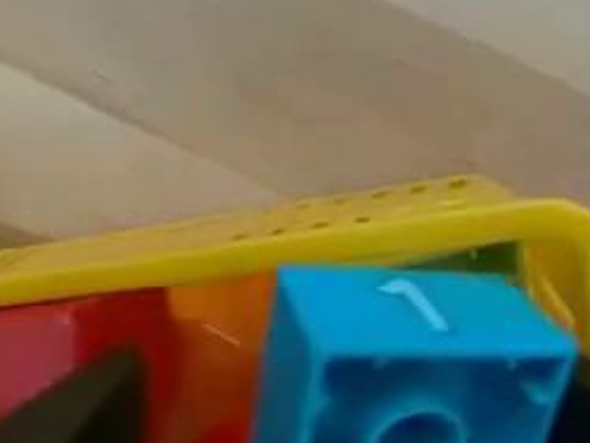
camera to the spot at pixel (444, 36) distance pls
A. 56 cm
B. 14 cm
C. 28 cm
B.
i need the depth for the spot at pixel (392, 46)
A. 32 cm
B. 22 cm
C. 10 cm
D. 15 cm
D.
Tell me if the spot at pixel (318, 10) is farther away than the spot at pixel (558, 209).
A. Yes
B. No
A.
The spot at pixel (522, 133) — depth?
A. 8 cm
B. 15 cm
B.
